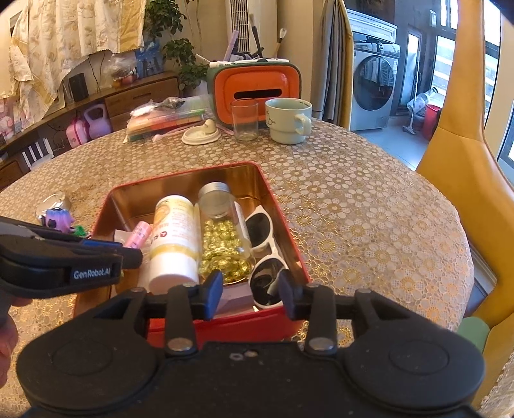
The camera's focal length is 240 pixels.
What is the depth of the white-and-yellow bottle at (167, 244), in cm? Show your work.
Physical size ≈ 4.4 cm
Edges: (150, 244), (198, 245)
Apparent size = sqrt((198 - 150)^2 + (245 - 244)^2) = 48 px
Depth = focal length * physical size / apparent size = 240 * 4.4 / 48 = 22.0 cm
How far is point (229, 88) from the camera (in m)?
0.42
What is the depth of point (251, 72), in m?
0.41
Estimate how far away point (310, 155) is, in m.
0.41
